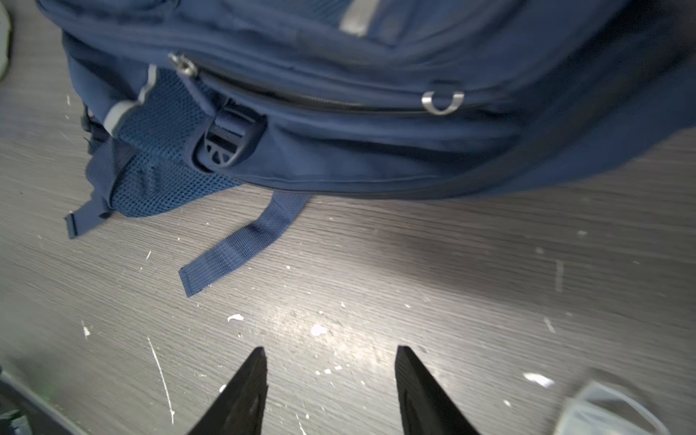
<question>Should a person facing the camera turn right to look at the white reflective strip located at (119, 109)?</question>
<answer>Yes</answer>
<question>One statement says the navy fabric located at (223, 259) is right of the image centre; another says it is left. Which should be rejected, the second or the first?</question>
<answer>The first</answer>
